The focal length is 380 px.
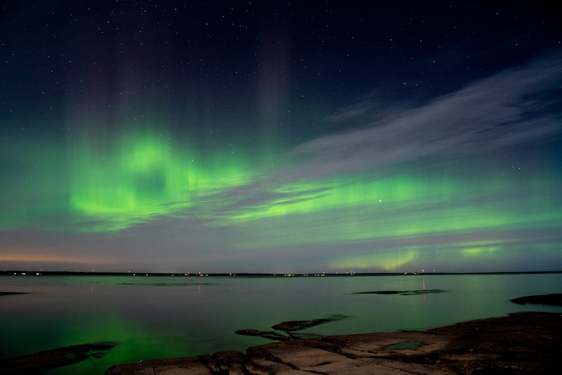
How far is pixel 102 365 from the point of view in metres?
17.4

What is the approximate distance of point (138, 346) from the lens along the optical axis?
22469 millimetres

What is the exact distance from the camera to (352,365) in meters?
12.3

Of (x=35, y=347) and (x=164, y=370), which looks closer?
(x=164, y=370)

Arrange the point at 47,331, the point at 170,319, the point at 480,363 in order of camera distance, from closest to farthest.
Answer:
the point at 480,363
the point at 47,331
the point at 170,319

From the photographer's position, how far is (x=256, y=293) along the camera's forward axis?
255 ft

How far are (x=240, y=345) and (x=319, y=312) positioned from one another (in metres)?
19.1

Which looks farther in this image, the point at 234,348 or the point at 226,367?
the point at 234,348

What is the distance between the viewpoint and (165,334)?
2717 cm

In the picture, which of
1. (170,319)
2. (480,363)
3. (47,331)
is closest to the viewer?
(480,363)

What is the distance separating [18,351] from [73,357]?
604 cm

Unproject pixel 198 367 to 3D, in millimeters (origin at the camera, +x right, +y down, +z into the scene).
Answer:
(-2959, 6419, 13734)

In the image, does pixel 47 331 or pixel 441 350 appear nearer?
pixel 441 350

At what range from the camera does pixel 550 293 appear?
209 feet

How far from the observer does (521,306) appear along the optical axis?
40.0 m

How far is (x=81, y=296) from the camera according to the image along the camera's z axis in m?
66.6

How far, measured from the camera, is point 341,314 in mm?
37562

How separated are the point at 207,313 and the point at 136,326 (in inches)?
401

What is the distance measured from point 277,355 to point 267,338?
350 inches

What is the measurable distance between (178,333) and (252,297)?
40.2 metres

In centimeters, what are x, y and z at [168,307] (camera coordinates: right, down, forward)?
(-1388, 1482, 4762)

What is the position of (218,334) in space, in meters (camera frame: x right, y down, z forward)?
(-4.33, 10.26, 26.81)

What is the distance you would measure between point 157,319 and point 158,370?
2485 centimetres
